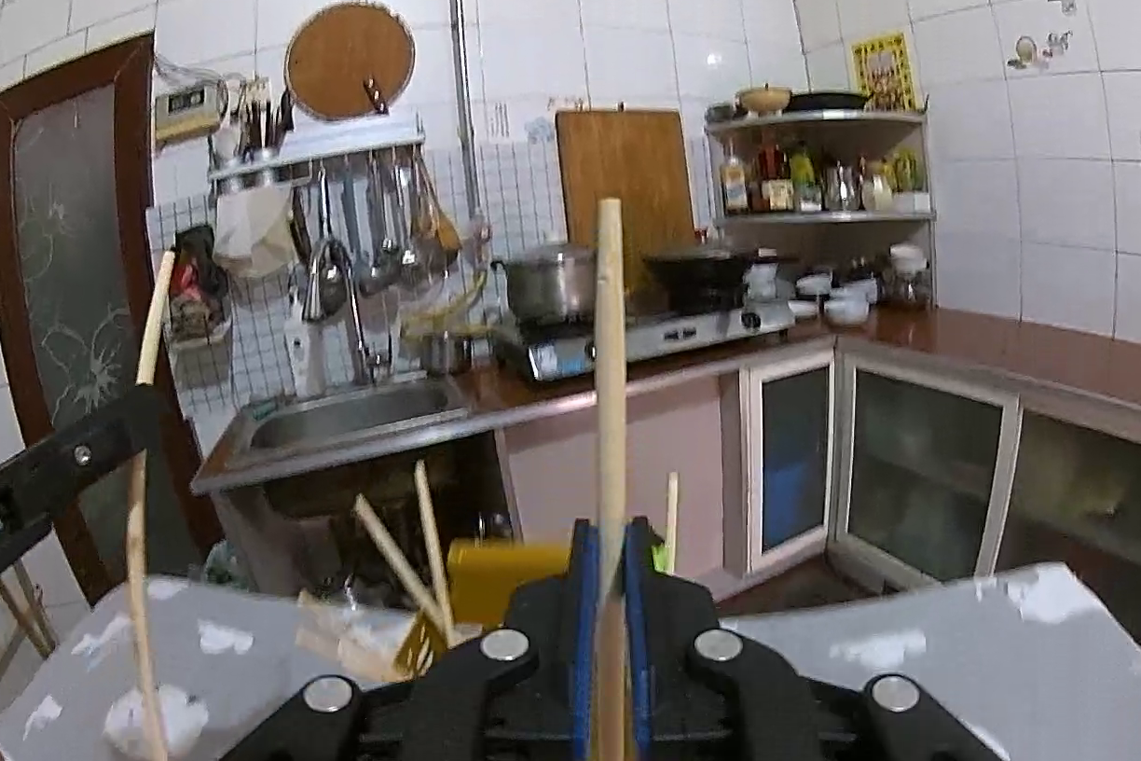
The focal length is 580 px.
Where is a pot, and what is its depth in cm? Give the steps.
Location: (550, 283)
Edges: (543, 245), (543, 324)
Size in the image = 324 − 245 = 79 px
Actual size ≈ 18.0 cm
Distance = focal length × actual size ÷ size in the image = 580 × 18.0 ÷ 79 = 132.2 cm
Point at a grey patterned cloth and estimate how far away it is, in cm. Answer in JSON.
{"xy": [1022, 653], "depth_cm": 33.2}
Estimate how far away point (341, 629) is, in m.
0.462
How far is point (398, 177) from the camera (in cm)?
140.0
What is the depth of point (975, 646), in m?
0.355
